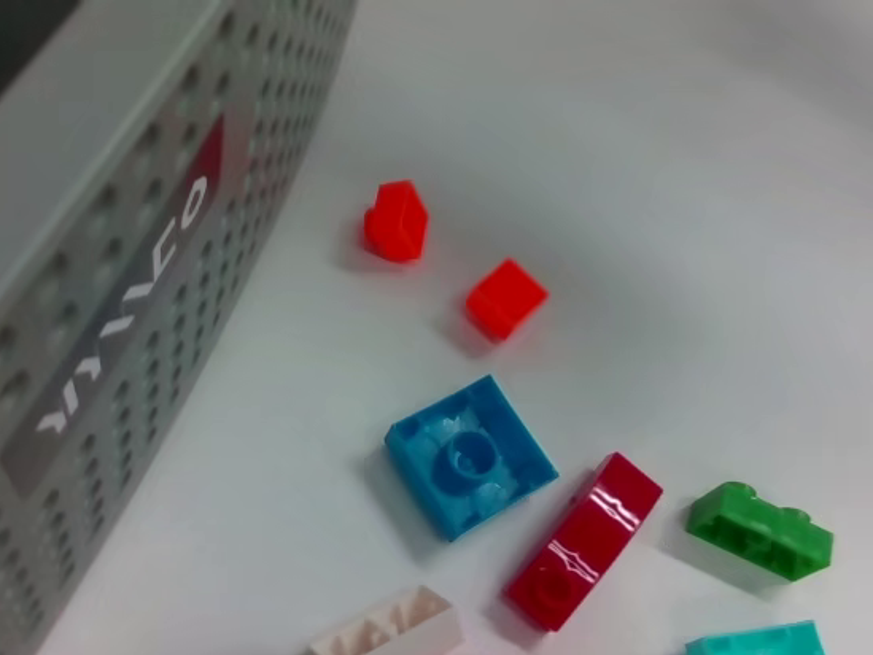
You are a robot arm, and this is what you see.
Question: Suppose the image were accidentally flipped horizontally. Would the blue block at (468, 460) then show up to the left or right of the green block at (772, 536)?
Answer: Right

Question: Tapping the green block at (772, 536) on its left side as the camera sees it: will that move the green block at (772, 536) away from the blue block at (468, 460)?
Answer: Yes

